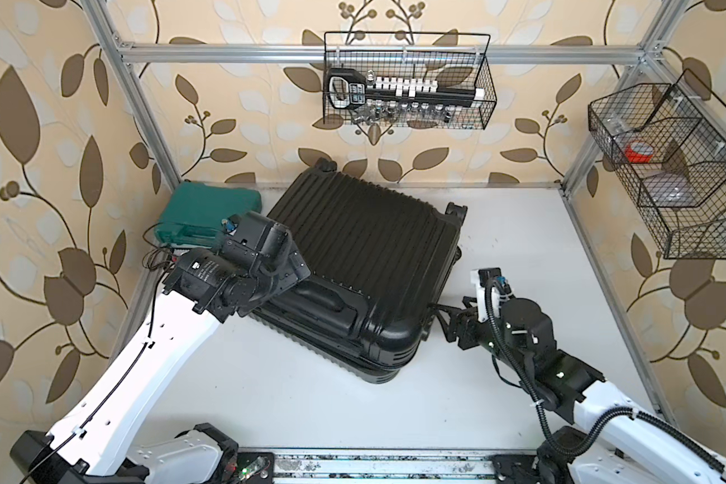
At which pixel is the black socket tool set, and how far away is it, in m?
(367, 99), 0.886 m
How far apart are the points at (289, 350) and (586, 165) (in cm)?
98.4
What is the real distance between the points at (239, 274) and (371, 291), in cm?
34.2
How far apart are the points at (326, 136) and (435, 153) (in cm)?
31.6
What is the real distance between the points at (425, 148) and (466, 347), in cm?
63.6
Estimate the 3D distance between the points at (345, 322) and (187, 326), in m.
0.344
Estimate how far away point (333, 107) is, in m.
0.929
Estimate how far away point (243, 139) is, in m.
1.149
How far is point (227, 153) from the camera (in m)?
1.196
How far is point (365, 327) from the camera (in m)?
0.730
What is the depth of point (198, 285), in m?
0.465
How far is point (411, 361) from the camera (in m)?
0.787
